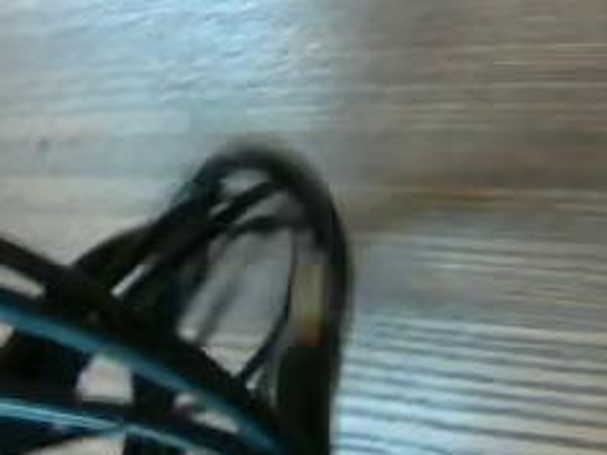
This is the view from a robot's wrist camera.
What's the camera depth reading for the spot at pixel x=183, y=119? Give it in centimeters. Leave out the unit.
=> 23.8
How much distance separates the camera from the spot at pixel x=366, y=196? Give it in centimeters. Leave out the unit.
=> 21.5
From where the camera sits, does the spot at pixel x=546, y=317 lie nearer than the spot at pixel x=186, y=65? (Y/N)
=> Y
Camera-to-spot at pixel x=464, y=268 range? Give it in centimeters. Leave out the unit.
=> 20.7
Going by depth from the camera, is the spot at pixel x=207, y=145 the nearer one relative to the spot at pixel x=549, y=289? (Y/N)
=> N
What is the distance between the spot at pixel x=186, y=65 and the spot at pixel x=366, y=196, measured point to point? Give it in centimeters. Leave out the unit.
=> 6.4
